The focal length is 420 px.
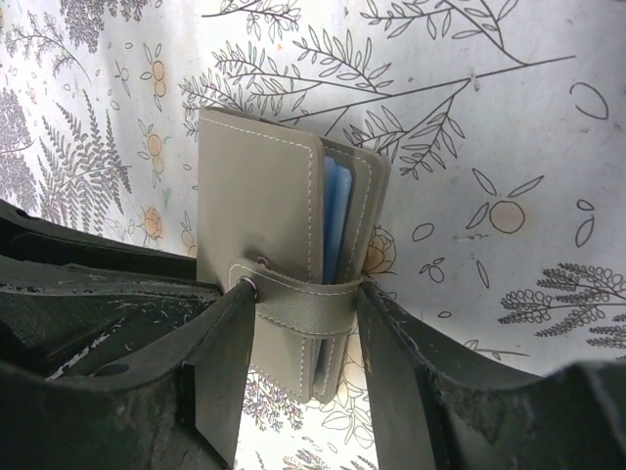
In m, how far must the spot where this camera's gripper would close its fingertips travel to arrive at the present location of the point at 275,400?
0.080

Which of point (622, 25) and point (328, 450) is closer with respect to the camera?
point (622, 25)

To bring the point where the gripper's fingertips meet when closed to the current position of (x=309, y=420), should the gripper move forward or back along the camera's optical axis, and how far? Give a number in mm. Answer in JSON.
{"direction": "forward", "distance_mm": 40}

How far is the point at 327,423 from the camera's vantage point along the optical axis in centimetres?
18.2

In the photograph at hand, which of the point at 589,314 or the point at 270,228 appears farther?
the point at 270,228

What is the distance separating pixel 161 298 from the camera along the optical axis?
16.2cm

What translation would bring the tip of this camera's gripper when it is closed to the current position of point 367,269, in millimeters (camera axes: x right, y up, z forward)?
(22, 8, 2)

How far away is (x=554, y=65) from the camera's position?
103 millimetres

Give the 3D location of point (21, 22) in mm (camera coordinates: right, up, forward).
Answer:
(-201, 146, 287)

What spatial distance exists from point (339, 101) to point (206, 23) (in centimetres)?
7.5

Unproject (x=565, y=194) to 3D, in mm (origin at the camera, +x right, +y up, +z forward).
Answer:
(64, 10, 107)

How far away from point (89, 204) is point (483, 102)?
25.8 centimetres

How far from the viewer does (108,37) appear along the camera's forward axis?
0.732ft

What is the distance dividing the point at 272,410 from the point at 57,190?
0.234m

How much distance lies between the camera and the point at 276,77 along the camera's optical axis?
158 mm

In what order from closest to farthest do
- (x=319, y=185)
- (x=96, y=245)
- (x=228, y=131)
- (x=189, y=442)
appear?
(x=189, y=442), (x=319, y=185), (x=228, y=131), (x=96, y=245)

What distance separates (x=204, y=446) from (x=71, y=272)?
100mm

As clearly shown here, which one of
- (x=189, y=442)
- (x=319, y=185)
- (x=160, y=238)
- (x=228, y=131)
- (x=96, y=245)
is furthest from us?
(x=160, y=238)

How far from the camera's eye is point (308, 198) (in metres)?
0.135

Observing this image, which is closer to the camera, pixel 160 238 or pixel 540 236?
pixel 540 236

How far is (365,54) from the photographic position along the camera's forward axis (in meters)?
0.133

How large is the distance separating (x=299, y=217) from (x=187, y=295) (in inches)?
2.48

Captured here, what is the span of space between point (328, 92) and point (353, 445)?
140 mm

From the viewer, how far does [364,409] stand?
0.546 feet

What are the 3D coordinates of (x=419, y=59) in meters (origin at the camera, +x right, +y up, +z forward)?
(0.031, 0.051, 0.123)

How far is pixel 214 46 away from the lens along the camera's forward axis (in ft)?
0.573

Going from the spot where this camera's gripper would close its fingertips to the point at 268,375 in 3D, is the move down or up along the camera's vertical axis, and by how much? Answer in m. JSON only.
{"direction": "down", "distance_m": 0.038}
